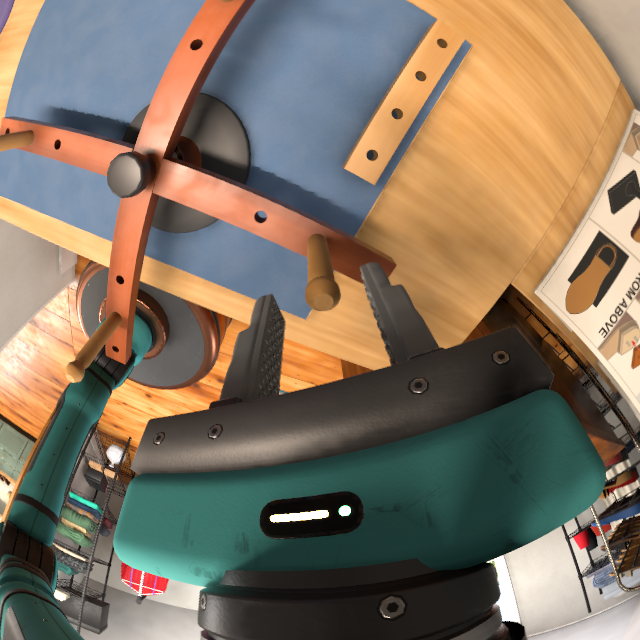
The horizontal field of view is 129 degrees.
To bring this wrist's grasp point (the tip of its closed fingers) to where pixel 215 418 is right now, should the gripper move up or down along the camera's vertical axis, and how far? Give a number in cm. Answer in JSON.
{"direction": "down", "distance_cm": 4.0}

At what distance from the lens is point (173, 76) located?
13.5 centimetres

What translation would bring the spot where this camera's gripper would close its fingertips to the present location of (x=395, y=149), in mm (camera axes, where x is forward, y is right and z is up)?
(78, 72, 149)

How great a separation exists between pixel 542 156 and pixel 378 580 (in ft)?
1.424

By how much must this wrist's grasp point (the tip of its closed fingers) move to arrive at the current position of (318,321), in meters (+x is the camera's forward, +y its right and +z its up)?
(0.223, -0.002, -0.016)

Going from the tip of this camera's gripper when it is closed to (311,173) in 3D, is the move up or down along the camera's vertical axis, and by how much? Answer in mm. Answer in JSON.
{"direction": "up", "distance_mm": 133}

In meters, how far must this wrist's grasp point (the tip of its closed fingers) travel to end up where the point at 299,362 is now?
1.392

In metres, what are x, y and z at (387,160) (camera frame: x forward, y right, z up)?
(0.237, 0.065, 0.153)

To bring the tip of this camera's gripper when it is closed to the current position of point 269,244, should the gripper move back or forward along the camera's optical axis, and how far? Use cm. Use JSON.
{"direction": "forward", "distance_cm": 14.8}

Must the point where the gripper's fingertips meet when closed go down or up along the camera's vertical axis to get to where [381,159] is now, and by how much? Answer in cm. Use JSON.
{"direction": "up", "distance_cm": 13.9}

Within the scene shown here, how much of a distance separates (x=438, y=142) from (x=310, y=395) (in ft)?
1.014

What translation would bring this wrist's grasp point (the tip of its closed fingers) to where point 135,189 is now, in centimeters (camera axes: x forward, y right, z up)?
(0.6, -13.3, 8.0)

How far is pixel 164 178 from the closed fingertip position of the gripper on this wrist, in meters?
0.161

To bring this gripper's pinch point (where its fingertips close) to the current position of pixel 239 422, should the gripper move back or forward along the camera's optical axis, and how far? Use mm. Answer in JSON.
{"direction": "back", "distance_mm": 87}

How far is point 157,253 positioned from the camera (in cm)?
29.5

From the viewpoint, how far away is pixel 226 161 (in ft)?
0.769

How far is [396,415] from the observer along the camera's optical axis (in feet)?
0.177

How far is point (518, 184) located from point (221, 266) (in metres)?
0.385

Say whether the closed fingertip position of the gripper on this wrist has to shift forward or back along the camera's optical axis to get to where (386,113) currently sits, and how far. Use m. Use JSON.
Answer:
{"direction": "forward", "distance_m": 0.058}

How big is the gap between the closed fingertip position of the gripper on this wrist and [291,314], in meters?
0.207
